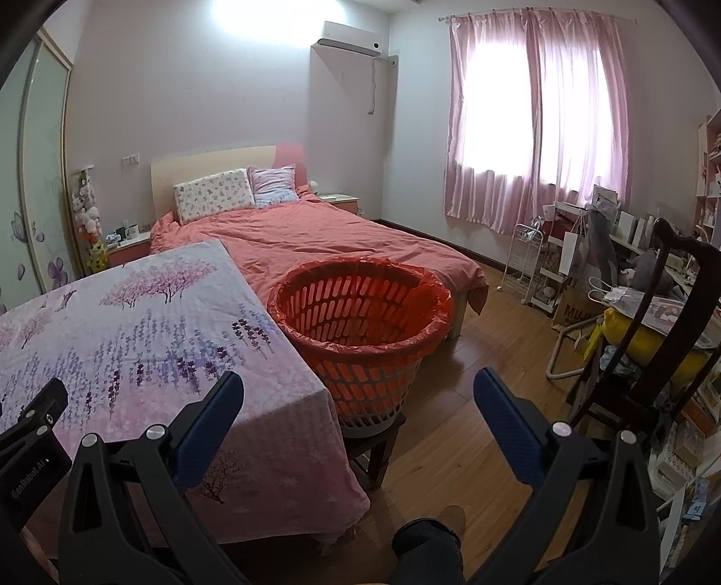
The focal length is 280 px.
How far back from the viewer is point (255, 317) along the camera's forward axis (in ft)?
1.124

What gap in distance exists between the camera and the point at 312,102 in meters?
2.326

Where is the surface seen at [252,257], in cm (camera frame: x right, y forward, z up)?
(-50.1, 122.8, 17.0)

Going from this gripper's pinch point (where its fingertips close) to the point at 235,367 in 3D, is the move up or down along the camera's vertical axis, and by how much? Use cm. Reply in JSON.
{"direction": "down", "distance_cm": 4.1}

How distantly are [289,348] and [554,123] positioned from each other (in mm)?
2399

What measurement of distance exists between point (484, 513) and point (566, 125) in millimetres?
2437

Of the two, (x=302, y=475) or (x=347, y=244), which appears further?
(x=347, y=244)

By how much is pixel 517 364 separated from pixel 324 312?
122.3 centimetres

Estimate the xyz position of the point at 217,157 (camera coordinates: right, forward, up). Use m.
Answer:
(-1.229, 1.981, 1.184)

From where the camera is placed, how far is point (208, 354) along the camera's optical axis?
27.7 centimetres

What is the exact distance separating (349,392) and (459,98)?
280.1 centimetres

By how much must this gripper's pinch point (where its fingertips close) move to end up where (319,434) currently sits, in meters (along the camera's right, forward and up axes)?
(-0.041, 0.125, -0.105)

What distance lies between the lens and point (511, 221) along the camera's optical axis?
2.075 metres

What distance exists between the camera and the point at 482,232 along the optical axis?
7.962 feet

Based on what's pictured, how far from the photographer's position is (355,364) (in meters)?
0.324

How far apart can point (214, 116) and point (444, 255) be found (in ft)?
7.395

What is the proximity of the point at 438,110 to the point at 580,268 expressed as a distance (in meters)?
2.074

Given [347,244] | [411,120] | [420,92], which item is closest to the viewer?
[347,244]

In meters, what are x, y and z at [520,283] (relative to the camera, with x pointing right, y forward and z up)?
(1.341, 2.044, 0.086)

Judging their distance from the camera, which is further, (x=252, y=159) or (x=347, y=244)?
(x=252, y=159)

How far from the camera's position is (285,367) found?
271mm

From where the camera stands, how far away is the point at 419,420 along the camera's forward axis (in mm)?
1017

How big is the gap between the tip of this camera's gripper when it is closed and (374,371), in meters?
0.221

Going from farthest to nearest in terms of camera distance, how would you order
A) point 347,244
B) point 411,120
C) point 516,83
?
point 411,120
point 516,83
point 347,244

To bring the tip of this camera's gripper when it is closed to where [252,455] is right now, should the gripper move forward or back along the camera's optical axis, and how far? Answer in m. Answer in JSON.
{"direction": "forward", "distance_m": 0.087}

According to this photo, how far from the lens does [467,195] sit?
2384 millimetres

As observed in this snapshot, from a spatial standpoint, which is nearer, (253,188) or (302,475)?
(302,475)
